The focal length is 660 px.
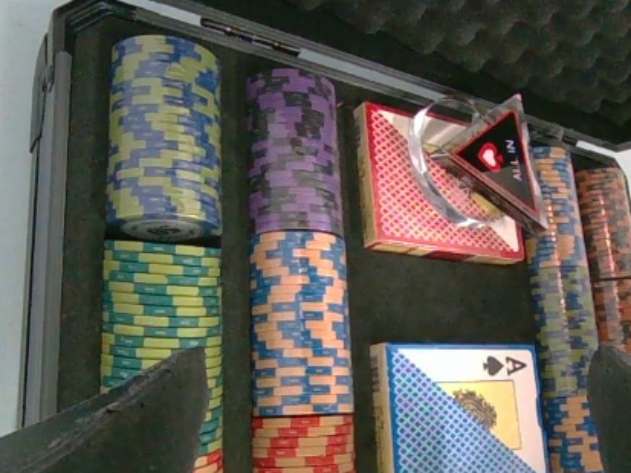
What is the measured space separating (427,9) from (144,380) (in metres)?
0.238

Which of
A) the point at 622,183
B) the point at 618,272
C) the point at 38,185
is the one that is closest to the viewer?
the point at 38,185

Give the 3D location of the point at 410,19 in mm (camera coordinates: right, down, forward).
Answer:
(45, -100, 306)

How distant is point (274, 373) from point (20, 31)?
17.3 centimetres

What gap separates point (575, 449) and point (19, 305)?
249mm

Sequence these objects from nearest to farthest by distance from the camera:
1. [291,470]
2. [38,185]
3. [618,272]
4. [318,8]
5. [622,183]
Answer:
[291,470]
[38,185]
[318,8]
[618,272]
[622,183]

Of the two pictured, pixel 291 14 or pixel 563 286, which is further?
pixel 563 286

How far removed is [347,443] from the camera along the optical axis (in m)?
0.233

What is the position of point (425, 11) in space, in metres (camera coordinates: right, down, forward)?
(0.052, -0.103, 0.304)

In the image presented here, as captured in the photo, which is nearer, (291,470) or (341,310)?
(291,470)

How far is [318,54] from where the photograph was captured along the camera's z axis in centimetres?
29.3

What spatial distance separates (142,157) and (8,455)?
149 mm

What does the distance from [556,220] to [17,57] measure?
0.835 feet

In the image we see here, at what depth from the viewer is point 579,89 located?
14.45 inches

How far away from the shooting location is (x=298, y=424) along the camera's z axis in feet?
0.745

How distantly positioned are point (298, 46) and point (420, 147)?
0.068m

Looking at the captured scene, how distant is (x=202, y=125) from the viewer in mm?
239

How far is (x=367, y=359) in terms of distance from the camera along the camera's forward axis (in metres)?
0.262

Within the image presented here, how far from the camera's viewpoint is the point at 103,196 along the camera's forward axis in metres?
0.229

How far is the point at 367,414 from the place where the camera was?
25.5 centimetres

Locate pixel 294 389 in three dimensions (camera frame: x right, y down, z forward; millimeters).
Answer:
(-7, 54, 231)

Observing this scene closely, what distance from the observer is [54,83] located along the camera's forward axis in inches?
9.28

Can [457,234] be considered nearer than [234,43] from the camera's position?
No
